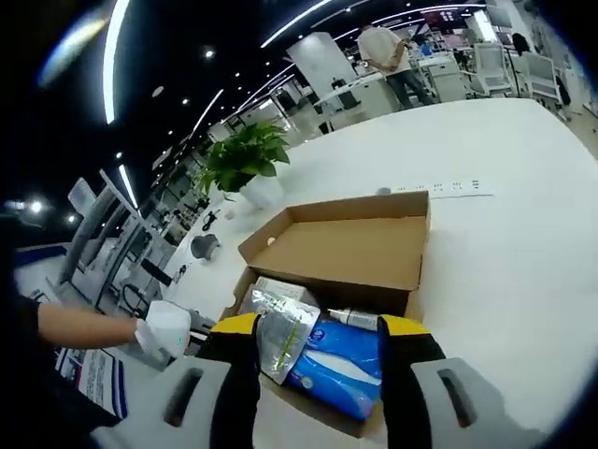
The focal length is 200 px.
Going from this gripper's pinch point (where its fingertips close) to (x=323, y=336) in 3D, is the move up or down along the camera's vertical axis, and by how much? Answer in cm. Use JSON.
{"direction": "down", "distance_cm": 7.5}

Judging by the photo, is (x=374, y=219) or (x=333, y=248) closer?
(x=333, y=248)

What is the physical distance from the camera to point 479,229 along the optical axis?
23.0 cm

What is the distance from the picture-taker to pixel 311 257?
0.292m

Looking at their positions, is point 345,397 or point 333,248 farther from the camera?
point 333,248

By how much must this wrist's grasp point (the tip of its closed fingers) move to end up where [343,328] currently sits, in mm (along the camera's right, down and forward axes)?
(23, 66, 88)

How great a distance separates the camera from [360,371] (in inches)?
6.30

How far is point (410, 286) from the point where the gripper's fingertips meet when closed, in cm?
9.1

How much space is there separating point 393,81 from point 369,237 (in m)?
2.778

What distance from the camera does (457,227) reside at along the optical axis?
260 millimetres

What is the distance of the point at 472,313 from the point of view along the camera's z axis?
0.556ft

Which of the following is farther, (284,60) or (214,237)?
(284,60)

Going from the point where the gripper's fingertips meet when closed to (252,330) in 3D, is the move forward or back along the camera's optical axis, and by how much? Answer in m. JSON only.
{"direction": "back", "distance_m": 0.038}

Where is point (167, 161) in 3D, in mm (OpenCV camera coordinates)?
(-4300, -1968, 4324)

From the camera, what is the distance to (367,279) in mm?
205

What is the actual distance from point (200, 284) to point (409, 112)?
108.4 cm

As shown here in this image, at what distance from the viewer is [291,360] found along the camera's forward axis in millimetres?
205

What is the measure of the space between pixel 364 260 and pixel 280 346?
15.9 cm

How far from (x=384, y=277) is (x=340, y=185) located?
38.3cm

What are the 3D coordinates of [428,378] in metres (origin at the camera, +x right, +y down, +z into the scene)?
(0.040, 0.053, 0.046)

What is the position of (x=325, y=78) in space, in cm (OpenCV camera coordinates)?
(28.9, -399.1, 410.3)

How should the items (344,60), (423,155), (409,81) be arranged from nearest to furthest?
(423,155) < (409,81) < (344,60)

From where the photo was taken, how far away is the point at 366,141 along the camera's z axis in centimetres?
65.6

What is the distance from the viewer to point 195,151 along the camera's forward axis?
499.6cm

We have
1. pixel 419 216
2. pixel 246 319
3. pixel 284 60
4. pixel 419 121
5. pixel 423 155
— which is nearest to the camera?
pixel 246 319

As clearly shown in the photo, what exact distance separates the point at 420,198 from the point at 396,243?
0.272 feet

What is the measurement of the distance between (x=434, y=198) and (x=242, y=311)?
40.6 cm
